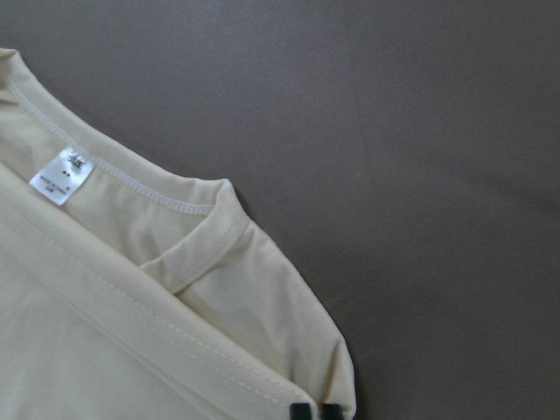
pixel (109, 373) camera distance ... 7.1 inches
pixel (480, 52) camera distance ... 6.0 inches
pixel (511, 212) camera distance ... 5.7 inches
